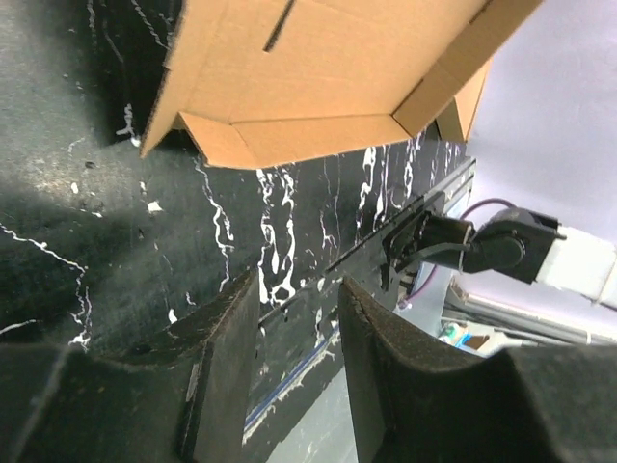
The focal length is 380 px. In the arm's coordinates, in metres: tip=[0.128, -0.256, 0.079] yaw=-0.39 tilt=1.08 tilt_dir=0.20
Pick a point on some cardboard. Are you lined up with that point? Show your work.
Cardboard: at (273, 82)
Spot straight below the gripper: (186, 247)
Error right in the picture ≈ 0.048 m
Error up in the picture ≈ 0.075 m
Picture right, in the arm's axes = (cos(yaw), sin(yaw)) = (cos(-0.39), sin(-0.39)) = (0.925, -0.380)
Picture up, in the arm's axes = (-sin(yaw), cos(yaw)) = (0.380, 0.925)
Move = error right × picture right + error up × picture up = 0.048 × (0.925, -0.380) + 0.075 × (0.380, 0.925) = (0.073, 0.051) m
Target = tip + move = (0.128, -0.256) + (0.073, 0.051) = (0.201, -0.205) m
Length of the move = √(0.073² + 0.051²) = 0.089 m
Lined up (within 0.02 m)? 0.089 ≥ 0.02, so no
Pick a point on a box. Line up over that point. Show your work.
Box: at (455, 121)
Spot straight below the gripper: (186, 247)
Error right in the picture ≈ 0.384 m
Error up in the picture ≈ 0.039 m
Picture right, in the arm's axes = (cos(yaw), sin(yaw)) = (cos(-0.39), sin(-0.39)) = (0.925, -0.380)
Picture up, in the arm's axes = (-sin(yaw), cos(yaw)) = (0.380, 0.925)
Move = error right × picture right + error up × picture up = 0.384 × (0.925, -0.380) + 0.039 × (0.380, 0.925) = (0.370, -0.110) m
Target = tip + move = (0.128, -0.256) + (0.370, -0.110) = (0.498, -0.366) m
Length of the move = √(0.370² + (-0.110)²) = 0.386 m
Lined up to begin with (within 0.02 m)? 0.386 ≥ 0.02, so no
